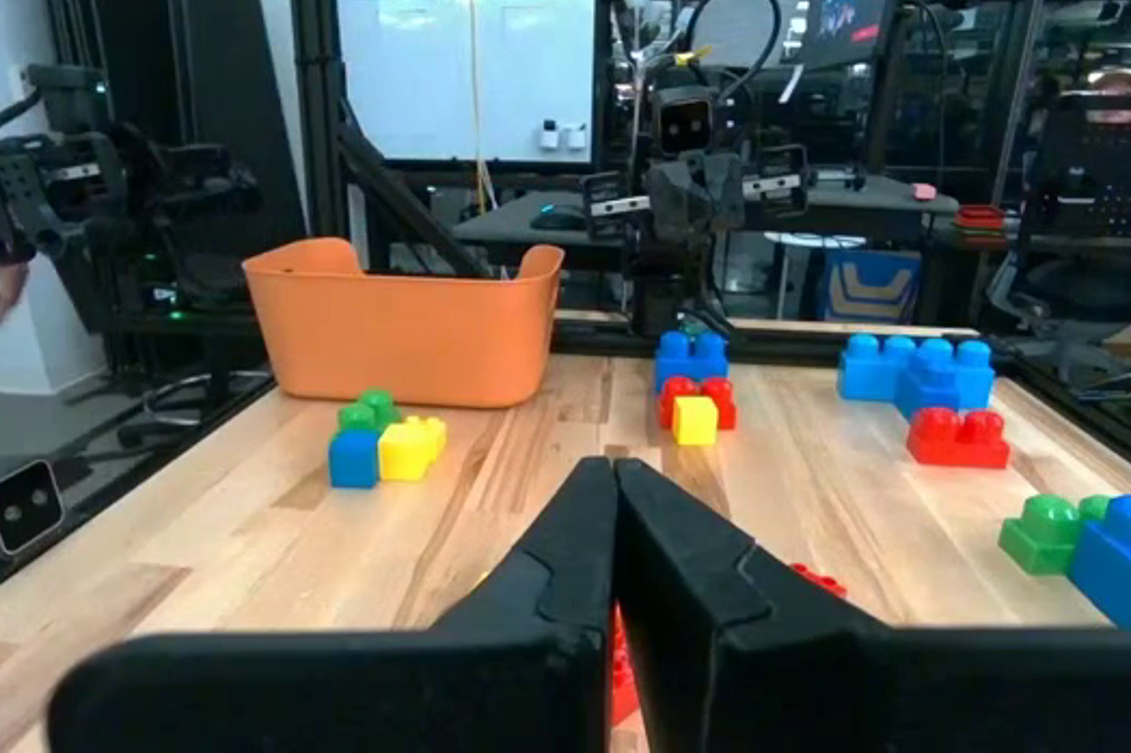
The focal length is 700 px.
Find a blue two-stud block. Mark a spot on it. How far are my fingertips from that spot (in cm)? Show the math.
Where the fingertips would meet: at (621, 485), depth ≈ 10.9 cm
Blue two-stud block: at (868, 365), depth ≈ 65.0 cm
Ahead = object depth - fingertip depth = 65.0 - 10.9 = 54.1 cm
Right of the fingertips ≈ 28.3 cm
Down from the fingertips ≈ -1.9 cm
Total distance = sqrt(ahead^2 + right^2 + down^2) = sqrt(54.1^2 + 28.3^2 + (-1.9)^2) = 61.1 cm
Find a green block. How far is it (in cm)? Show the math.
Position in the image: (1041, 534)
Opposite edges: (1027, 570), (1053, 494)
Apparent size = sqrt((1053 - 1027)^2 + (570 - 494)^2) = 80 px
Real size ≈ 4.7 cm
Depth = focal length * real size / apparent size = 700 * 4.7 / 80 = 41.1 cm
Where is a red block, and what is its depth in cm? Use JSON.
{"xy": [950, 441], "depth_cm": 52.7}
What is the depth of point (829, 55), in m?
1.179
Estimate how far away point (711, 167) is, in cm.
54.7
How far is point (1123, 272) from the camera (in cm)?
253.5
